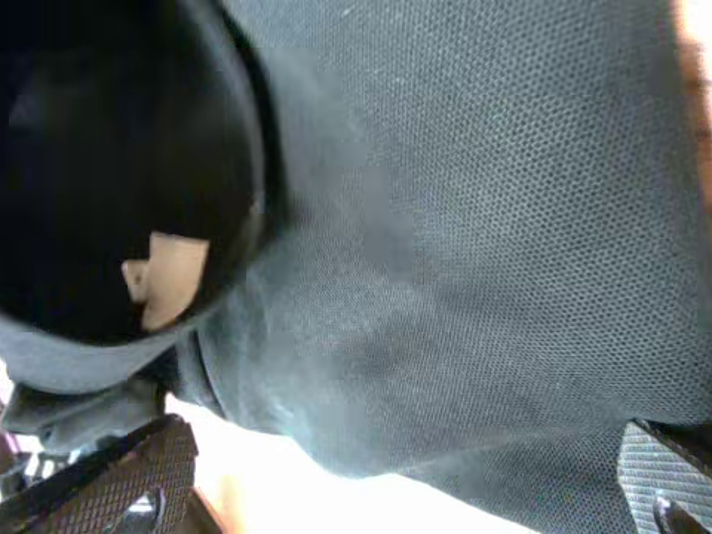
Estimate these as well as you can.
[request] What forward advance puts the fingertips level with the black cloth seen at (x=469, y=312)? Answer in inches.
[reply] 1.0 inches
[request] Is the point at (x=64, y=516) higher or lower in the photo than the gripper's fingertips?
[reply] lower
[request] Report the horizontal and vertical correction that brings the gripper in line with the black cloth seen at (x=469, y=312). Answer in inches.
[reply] right by 0.6 inches; up by 0.6 inches
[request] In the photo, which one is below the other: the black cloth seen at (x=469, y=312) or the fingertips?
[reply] the fingertips
